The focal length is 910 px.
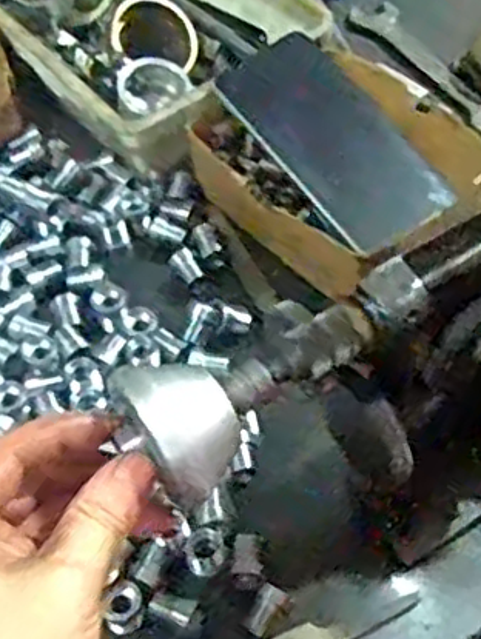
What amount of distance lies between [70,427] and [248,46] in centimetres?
42.8

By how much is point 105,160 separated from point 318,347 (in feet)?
1.122

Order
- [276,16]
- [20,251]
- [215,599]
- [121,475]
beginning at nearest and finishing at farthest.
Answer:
[121,475], [215,599], [20,251], [276,16]

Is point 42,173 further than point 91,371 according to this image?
Yes

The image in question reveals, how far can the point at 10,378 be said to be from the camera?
51.8cm

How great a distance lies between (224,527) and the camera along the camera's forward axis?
0.449 meters

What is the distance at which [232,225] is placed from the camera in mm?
617

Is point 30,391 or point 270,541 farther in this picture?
point 30,391

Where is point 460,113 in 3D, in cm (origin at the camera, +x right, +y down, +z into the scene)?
(15.6, -14.6, 66.2)

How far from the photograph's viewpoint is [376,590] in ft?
1.451

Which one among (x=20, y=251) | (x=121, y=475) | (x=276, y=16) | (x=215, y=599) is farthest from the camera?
(x=276, y=16)

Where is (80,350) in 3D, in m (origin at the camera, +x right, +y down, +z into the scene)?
(-0.092, 0.018, 0.528)

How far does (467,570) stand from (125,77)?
15.30 inches

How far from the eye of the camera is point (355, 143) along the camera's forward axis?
1.971 feet

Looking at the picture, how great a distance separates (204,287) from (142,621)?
21.7cm

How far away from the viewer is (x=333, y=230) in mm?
556

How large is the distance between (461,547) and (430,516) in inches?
0.87

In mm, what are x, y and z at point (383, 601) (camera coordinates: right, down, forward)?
(71, 141, 439)

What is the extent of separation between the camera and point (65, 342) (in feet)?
1.749

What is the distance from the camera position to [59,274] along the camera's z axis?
571 millimetres

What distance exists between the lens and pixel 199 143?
1.914 ft

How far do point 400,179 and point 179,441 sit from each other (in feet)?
1.126

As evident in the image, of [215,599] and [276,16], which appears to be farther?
[276,16]
